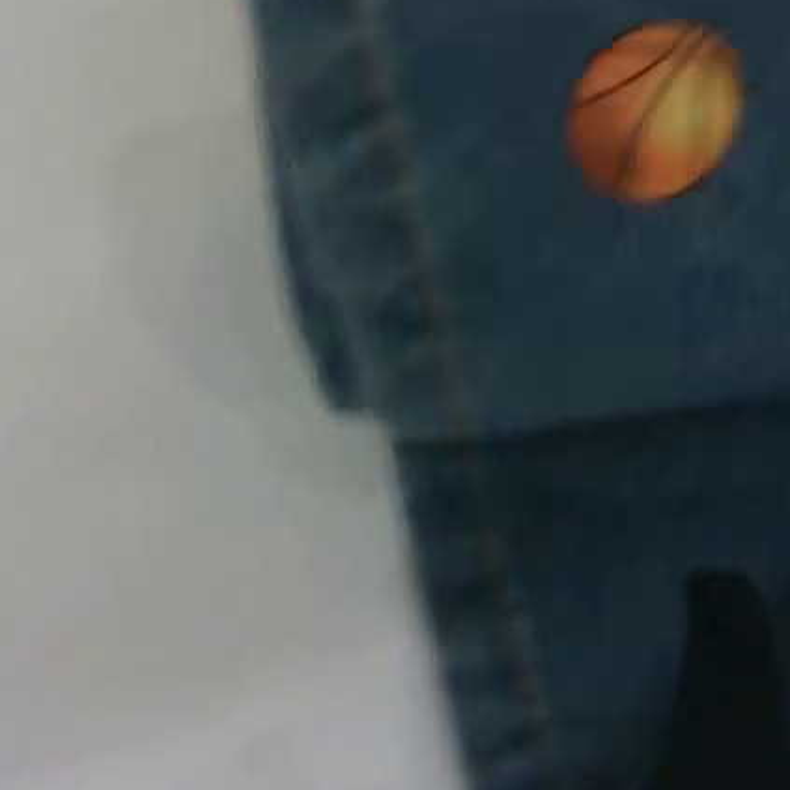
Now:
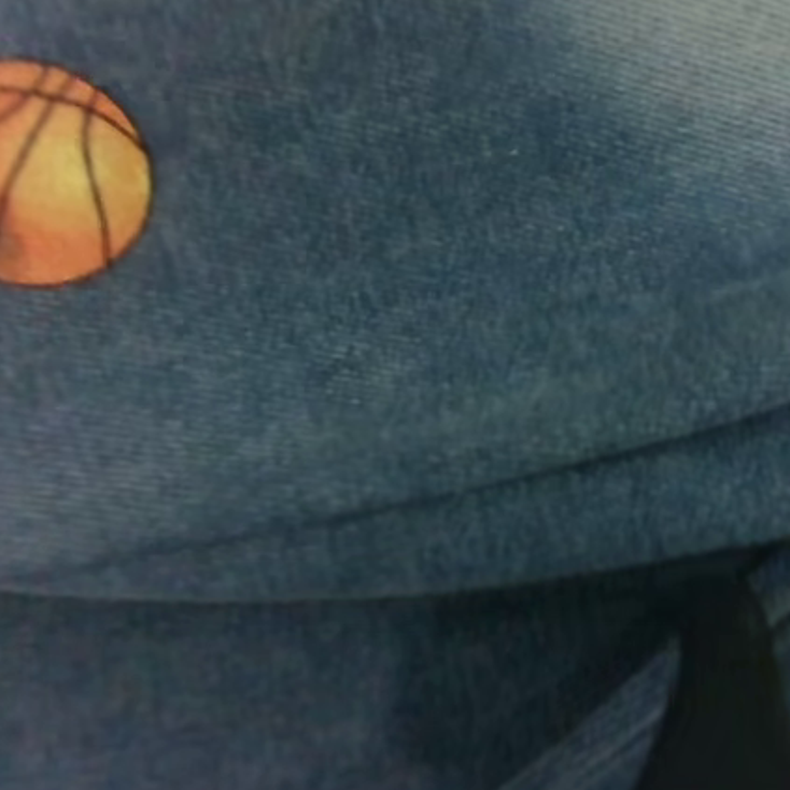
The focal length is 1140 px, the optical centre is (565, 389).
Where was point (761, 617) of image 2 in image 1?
on the gripper
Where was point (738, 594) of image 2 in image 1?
on the gripper
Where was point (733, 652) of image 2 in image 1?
on the gripper
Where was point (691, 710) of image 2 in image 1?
on the gripper
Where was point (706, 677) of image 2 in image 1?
on the gripper
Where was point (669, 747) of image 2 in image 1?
on the gripper
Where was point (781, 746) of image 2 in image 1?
on the gripper
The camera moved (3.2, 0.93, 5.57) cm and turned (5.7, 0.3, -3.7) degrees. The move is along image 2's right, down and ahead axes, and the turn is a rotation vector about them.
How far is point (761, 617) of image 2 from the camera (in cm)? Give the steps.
Match in image 1: it moves with the camera, so can't triangulate
Estimated depth ≈ 11.3 cm
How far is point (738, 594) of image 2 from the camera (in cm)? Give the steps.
Match in image 1: it moves with the camera, so can't triangulate
Estimated depth ≈ 11.7 cm
